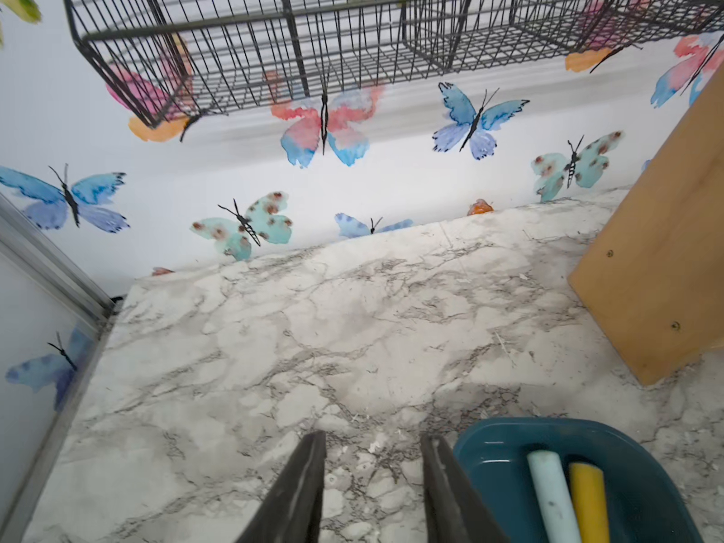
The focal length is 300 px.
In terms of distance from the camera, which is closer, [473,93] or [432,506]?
[432,506]

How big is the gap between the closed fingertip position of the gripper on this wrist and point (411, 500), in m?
0.24

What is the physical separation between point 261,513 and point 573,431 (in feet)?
0.98

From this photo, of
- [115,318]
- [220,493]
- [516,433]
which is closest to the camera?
[516,433]

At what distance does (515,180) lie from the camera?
1.700ft

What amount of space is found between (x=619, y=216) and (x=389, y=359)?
0.30 m

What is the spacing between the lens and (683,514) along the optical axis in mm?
211

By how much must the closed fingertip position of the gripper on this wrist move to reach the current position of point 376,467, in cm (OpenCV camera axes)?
(1.2, 13.1, 20.5)

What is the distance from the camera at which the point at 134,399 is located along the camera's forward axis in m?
0.37

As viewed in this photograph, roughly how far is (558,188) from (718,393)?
0.35m

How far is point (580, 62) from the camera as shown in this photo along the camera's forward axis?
40.8 cm

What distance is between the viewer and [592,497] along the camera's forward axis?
0.25 metres

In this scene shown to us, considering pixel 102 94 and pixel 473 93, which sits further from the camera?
pixel 473 93

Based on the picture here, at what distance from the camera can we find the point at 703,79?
44.4cm

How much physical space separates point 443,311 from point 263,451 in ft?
0.86

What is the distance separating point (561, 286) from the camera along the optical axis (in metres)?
0.42

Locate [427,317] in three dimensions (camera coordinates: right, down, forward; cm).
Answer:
(8.9, 5.9, 40.5)

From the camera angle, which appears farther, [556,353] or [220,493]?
[556,353]

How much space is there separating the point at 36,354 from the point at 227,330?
0.25 metres

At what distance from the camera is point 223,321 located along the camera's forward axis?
432 mm

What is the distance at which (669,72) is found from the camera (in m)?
0.43

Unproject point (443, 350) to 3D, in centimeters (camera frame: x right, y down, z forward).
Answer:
(10.2, 9.1, 37.2)

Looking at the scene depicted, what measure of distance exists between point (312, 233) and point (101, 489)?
0.38m

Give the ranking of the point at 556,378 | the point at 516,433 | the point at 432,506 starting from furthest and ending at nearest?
the point at 556,378 > the point at 516,433 > the point at 432,506

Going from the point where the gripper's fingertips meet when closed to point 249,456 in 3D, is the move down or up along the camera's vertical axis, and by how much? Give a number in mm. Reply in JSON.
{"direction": "down", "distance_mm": 128}

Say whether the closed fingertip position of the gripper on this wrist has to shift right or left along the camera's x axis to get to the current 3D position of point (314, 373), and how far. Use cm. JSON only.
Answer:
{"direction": "left", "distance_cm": 6.0}

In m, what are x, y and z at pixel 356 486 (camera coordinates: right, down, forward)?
(-0.005, 0.194, 0.291)
